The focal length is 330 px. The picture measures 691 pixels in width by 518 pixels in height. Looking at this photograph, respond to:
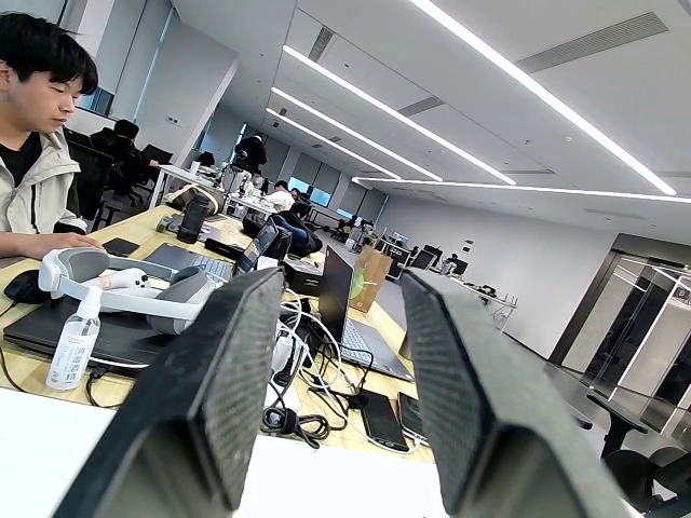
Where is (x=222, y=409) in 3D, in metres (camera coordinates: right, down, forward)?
(-0.022, 0.027, 0.061)

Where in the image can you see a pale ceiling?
[356,44]

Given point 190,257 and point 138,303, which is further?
point 190,257

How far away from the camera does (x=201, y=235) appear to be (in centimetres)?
148.8

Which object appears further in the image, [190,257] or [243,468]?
[190,257]

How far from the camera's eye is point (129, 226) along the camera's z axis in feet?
3.960

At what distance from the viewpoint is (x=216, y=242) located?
1377mm

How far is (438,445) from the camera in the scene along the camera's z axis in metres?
0.072

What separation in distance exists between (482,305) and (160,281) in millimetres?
782

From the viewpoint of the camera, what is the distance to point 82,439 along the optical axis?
0.364 m

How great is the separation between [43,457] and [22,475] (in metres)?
0.026

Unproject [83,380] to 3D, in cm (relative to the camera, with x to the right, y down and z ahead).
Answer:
(-36.0, 15.7, 45.4)

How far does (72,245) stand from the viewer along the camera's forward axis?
0.731 meters

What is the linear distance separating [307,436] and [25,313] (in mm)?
495

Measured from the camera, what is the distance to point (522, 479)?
2.06 inches

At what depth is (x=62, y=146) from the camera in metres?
0.950

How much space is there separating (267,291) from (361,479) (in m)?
0.514

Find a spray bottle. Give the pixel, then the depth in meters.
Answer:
[76,341], 0.412 meters

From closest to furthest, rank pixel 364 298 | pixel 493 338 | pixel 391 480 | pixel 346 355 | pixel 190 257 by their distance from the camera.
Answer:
pixel 493 338 < pixel 391 480 < pixel 346 355 < pixel 190 257 < pixel 364 298
